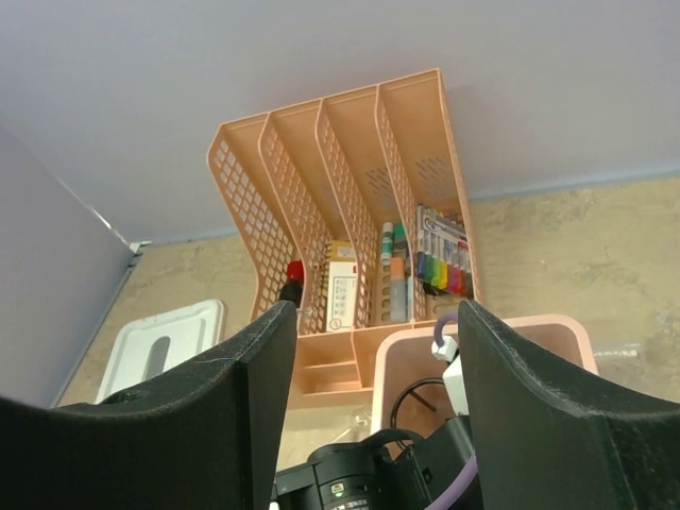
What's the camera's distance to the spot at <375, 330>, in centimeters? I'd say 58cm.
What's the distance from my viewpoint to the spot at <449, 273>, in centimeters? That's 65cm.
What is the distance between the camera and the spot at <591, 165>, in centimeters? It's 71cm away.
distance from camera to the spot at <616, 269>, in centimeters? I'd say 61cm.
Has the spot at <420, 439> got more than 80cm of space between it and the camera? No
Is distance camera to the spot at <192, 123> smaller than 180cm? Yes
